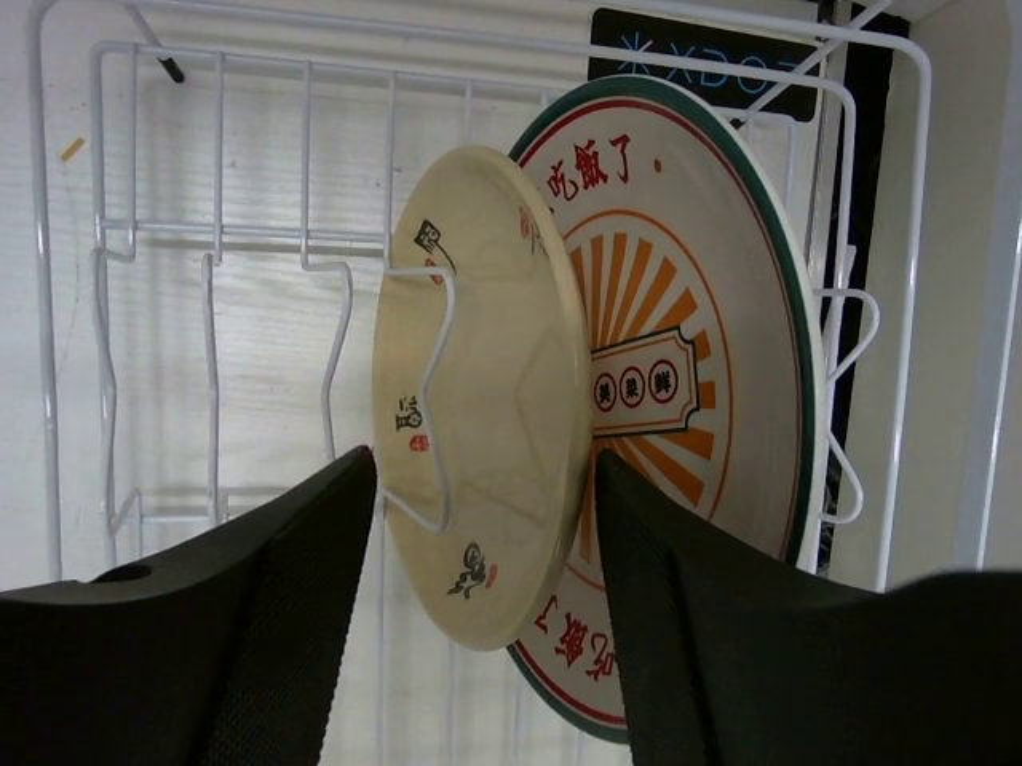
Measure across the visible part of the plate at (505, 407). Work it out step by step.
Physical size ≈ 14.4 cm
Edges: (475, 147), (488, 648)
Size in pixels = √((488 - 475)² + (648 - 147)²) = 501 px
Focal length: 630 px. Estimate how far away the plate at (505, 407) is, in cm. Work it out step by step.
Depth = focal length · physical size / size in pixels = 630 · 14.4 / 501 = 18.1 cm
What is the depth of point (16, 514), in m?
0.253
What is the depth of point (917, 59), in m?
0.216
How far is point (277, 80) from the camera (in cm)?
25.0
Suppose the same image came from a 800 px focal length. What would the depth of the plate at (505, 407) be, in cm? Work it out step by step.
Depth = focal length · physical size / size in pixels = 800 · 14.4 / 501 = 23.0 cm
